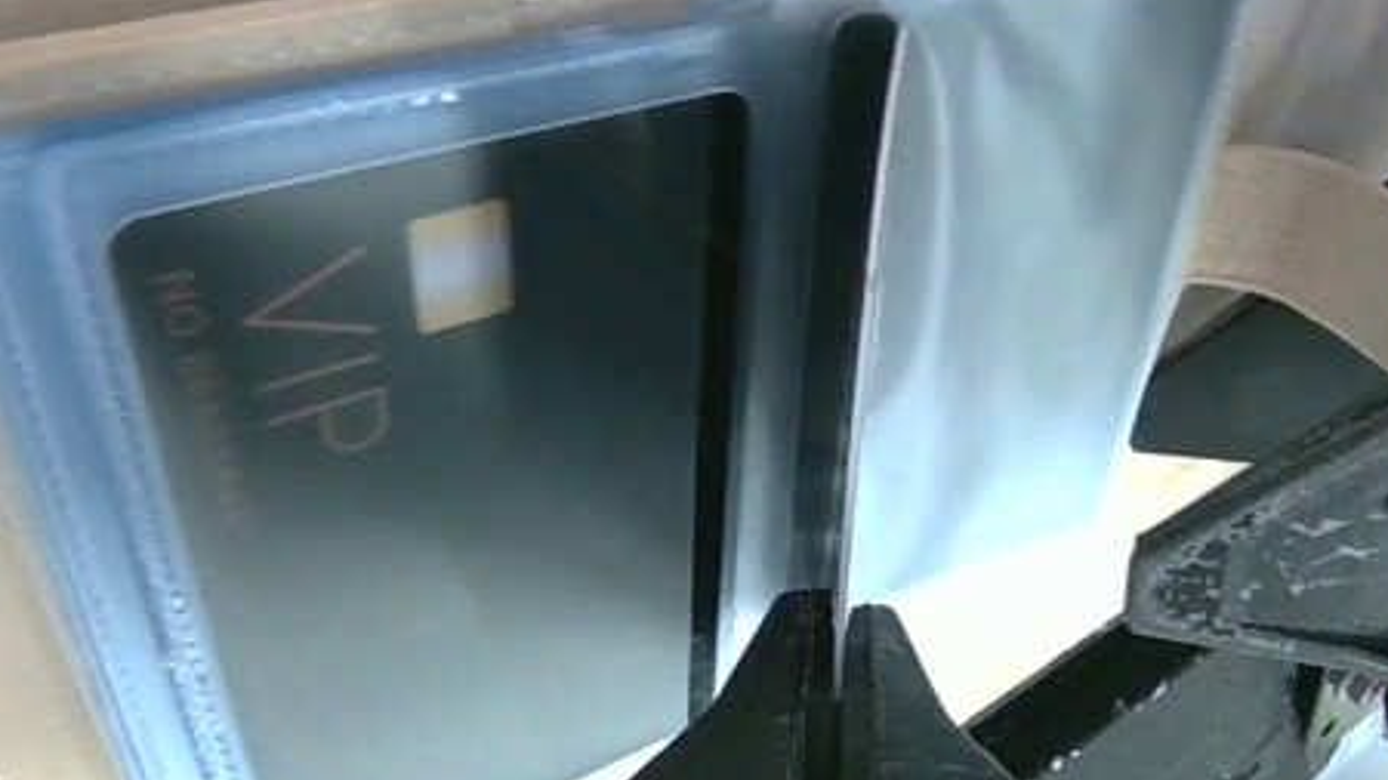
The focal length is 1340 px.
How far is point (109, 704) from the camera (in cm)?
12.9
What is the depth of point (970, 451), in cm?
18.7
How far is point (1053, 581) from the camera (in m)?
0.233
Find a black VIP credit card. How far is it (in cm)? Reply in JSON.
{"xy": [433, 325], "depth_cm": 12.5}
